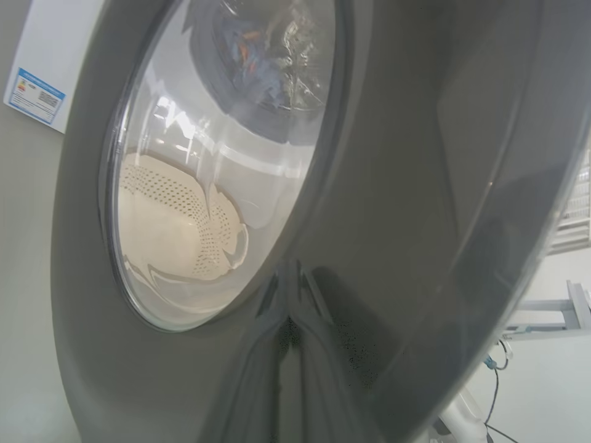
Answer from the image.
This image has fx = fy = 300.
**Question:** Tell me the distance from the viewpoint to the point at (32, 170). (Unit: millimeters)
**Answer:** 509

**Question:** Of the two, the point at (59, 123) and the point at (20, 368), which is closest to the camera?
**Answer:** point at (20, 368)

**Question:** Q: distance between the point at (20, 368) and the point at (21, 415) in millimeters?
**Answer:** 64

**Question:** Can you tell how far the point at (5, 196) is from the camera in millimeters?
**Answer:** 470

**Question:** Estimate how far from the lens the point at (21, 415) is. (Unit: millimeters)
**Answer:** 405

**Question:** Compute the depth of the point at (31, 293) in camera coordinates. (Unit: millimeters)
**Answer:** 462

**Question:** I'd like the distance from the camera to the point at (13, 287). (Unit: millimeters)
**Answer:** 448

